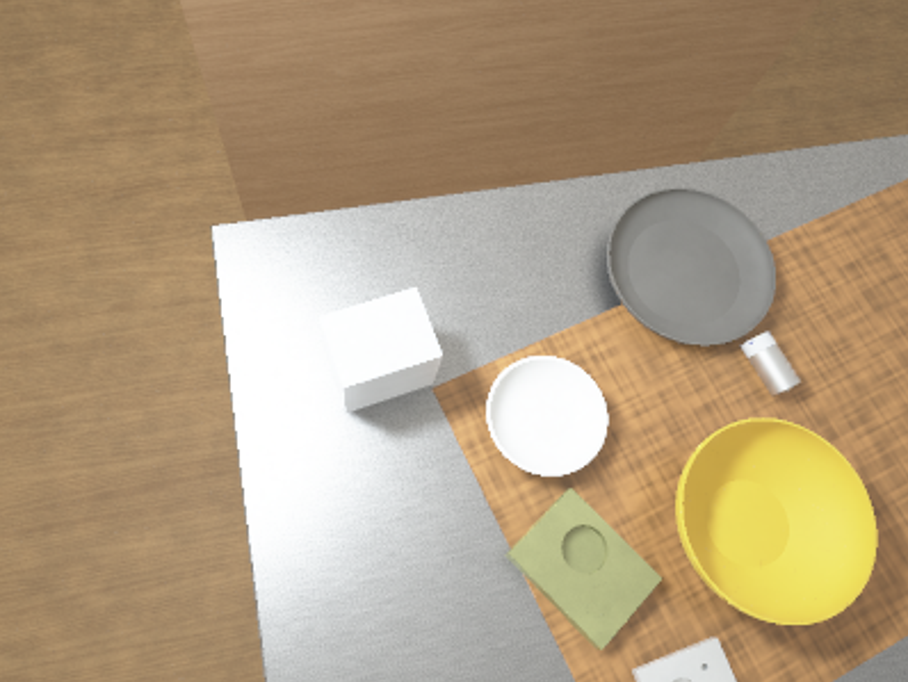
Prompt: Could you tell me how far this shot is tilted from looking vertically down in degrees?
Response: 21

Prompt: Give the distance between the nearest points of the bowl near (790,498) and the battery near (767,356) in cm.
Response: 4

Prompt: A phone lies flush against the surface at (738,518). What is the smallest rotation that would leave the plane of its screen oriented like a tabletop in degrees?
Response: 0

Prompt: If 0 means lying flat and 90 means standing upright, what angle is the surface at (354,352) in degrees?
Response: 0

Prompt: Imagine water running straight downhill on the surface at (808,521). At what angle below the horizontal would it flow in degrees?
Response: 32

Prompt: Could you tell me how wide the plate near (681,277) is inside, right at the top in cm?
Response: 15

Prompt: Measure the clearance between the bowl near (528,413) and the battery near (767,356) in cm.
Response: 14

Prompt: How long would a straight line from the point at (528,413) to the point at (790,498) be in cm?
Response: 22

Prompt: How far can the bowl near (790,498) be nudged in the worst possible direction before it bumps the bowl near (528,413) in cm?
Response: 6

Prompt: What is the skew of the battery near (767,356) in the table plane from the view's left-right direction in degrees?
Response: 63

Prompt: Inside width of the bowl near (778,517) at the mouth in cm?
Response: 15

